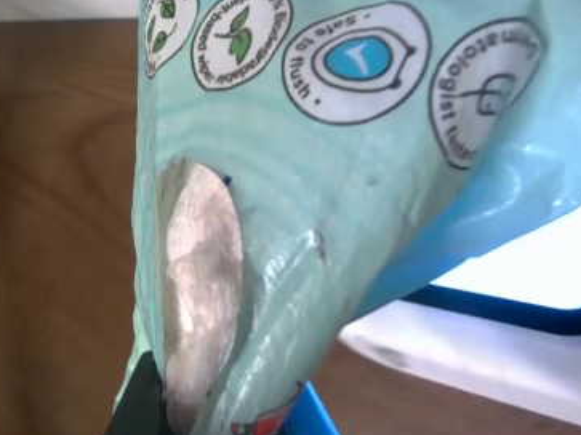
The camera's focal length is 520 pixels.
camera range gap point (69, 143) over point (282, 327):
29.9 cm
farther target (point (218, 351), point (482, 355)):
Point (482, 355)
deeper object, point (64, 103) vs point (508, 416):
Point (64, 103)
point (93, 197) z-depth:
33.7 cm
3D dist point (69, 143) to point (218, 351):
34.5 cm
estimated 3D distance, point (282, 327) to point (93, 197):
30.1 cm
